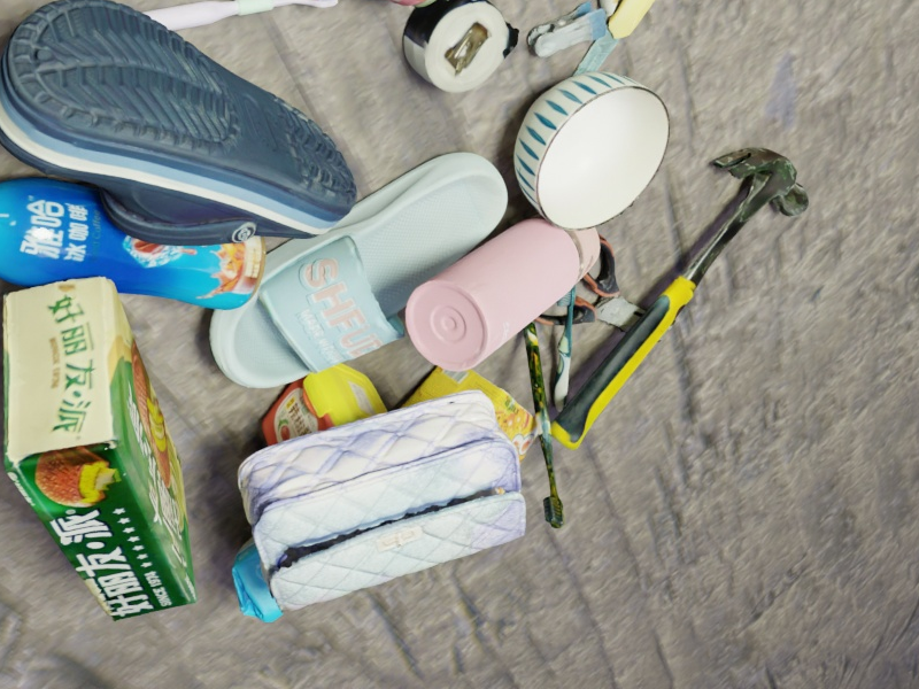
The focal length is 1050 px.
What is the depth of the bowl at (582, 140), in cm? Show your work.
Edges: (591, 72), (591, 228)
True size across the view ≈ 11.5 cm
Size in the image = 228 - 72 = 156 px
Depth = focal length × true size / size in the image = 1050 × 11.5 / 156 = 77.4 cm
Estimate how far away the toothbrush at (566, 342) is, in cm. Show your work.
Edges: (568, 292), (559, 411)
True size across the view ≈ 10.6 cm
Size in the image = √((568 - 559)² + (411 - 292)²) = 119 px
Depth = focal length × true size / size in the image = 1050 × 10.6 / 119 = 93.5 cm
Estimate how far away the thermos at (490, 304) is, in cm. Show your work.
Edges: (425, 357), (595, 229)
True size across the view ≈ 15.6 cm
Size in the image = √((595 - 425)² + (357 - 229)²) = 213 px
Depth = focal length × true size / size in the image = 1050 × 15.6 / 213 = 76.9 cm
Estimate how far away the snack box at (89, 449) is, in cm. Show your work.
Edges: (32, 288), (141, 614)
True size across the view ≈ 21.2 cm
Size in the image = √((141 - 32)² + (614 - 288)²) = 344 px
Depth = focal length × true size / size in the image = 1050 × 21.2 / 344 = 64.7 cm
